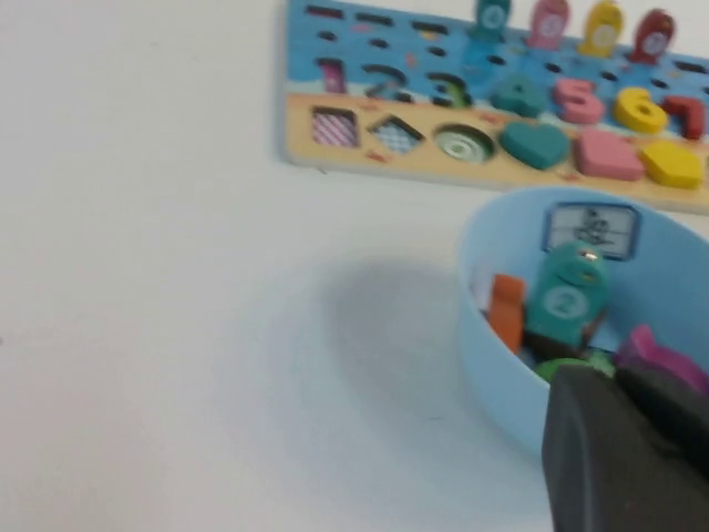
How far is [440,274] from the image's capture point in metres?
0.30

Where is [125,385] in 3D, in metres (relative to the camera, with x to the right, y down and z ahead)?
(-0.076, 0.038, 0.230)

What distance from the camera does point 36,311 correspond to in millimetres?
243

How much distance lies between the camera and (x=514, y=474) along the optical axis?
0.24 metres

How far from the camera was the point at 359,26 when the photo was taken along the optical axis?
1.407 ft

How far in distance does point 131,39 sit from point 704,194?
32.6 centimetres

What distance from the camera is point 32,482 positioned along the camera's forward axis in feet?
0.66

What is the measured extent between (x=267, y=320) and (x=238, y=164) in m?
0.09

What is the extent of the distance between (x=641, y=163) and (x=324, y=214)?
0.626ft

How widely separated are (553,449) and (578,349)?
0.523 ft

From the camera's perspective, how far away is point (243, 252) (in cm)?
28.6

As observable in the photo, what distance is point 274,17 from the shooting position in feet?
1.35

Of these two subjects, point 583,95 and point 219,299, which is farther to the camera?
point 583,95

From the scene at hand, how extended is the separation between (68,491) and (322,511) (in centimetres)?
7.7

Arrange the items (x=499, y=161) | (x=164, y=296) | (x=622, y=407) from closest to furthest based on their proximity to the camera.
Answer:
(x=622, y=407)
(x=164, y=296)
(x=499, y=161)

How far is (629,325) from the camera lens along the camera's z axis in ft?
0.95

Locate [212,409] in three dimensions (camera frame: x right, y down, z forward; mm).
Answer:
(-46, 46, 231)

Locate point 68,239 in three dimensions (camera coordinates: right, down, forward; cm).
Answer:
(-11.1, -1.4, 26.9)

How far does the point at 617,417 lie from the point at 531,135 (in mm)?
301

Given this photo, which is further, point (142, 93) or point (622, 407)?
point (142, 93)

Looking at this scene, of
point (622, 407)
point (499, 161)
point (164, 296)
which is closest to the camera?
point (622, 407)

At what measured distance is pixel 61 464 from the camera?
0.678 ft
